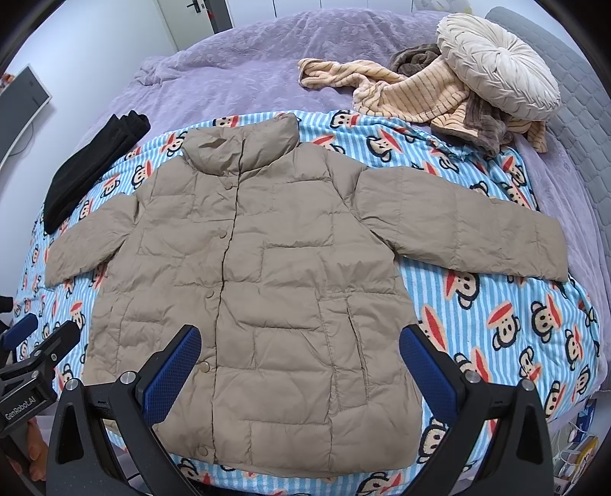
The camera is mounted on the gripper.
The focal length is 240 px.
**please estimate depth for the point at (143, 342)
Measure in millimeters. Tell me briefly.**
The point at (143, 342) lies at roughly 292 mm from the camera.

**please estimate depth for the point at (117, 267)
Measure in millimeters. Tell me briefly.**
The point at (117, 267) lies at roughly 355 mm from the camera.

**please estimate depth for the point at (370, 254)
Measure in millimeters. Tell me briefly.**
The point at (370, 254) lies at roughly 317 mm from the camera.

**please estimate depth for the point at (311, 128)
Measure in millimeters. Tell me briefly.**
The point at (311, 128) lies at roughly 450 mm from the camera.

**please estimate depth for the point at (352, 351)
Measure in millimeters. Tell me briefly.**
The point at (352, 351) lies at roughly 278 mm from the camera.

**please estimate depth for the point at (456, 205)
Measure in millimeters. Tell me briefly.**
The point at (456, 205) lies at roughly 324 mm from the camera.

